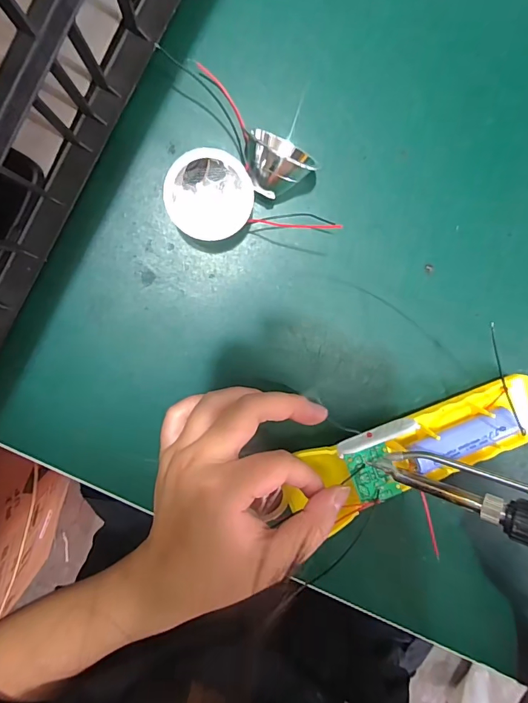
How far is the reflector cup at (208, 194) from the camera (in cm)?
22.6
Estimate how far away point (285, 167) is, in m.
0.213
